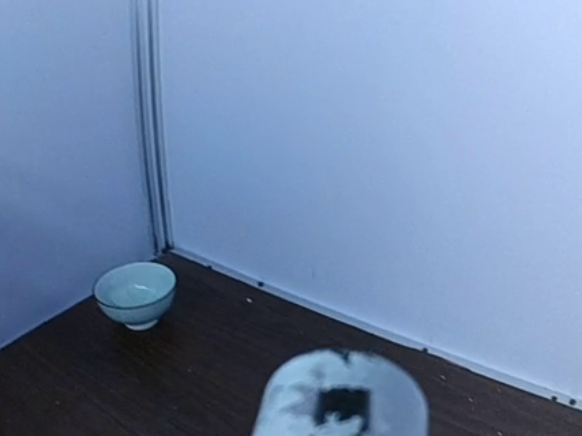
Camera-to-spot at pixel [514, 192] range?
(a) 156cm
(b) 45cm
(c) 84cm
(b) 45cm
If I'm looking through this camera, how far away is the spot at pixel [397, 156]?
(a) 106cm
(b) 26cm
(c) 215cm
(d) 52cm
(d) 52cm
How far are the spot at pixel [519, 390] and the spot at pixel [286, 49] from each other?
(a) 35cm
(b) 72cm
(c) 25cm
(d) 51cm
(d) 51cm
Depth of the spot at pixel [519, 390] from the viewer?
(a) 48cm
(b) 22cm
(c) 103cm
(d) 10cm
(a) 48cm
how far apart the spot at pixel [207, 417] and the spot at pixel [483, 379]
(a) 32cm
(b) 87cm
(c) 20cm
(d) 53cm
(a) 32cm
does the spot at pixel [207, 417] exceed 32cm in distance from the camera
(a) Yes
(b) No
(a) Yes
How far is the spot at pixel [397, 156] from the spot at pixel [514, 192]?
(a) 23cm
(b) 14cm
(b) 14cm
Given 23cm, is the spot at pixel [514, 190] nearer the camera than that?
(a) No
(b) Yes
(a) No
